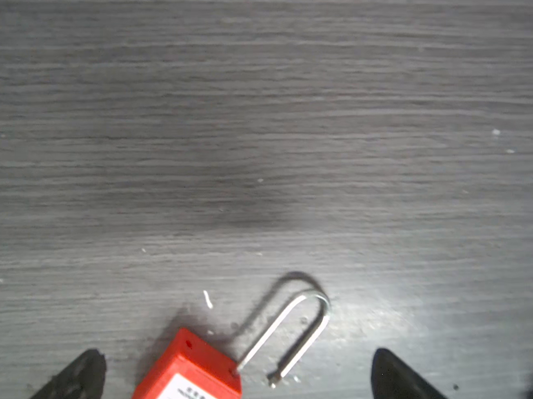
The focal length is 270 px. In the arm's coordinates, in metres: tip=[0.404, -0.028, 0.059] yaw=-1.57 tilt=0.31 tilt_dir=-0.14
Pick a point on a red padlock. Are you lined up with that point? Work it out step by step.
Red padlock: pixel (184, 396)
Spot straight below the gripper: (226, 299)
Error right in the picture ≈ -0.021 m
Error up in the picture ≈ -0.036 m
Picture right, in the arm's axes = (cos(yaw), sin(yaw)) = (cos(-1.57), sin(-1.57)) = (0.001, -1.000)
Picture up, in the arm's axes = (-sin(yaw), cos(yaw)) = (1.000, 0.001)
Move = error right × picture right + error up × picture up = -0.021 × (0.001, -1.000) + (-0.036) × (1.000, 0.001) = (-0.036, 0.021) m
New position = tip + move = (0.404, -0.028) + (-0.036, 0.021) = (0.368, -0.007) m
Distance to move = √((-0.036)² + 0.021²) = 0.042 m
Lined up (within 0.02 m)? 0.042 ≥ 0.02, so no
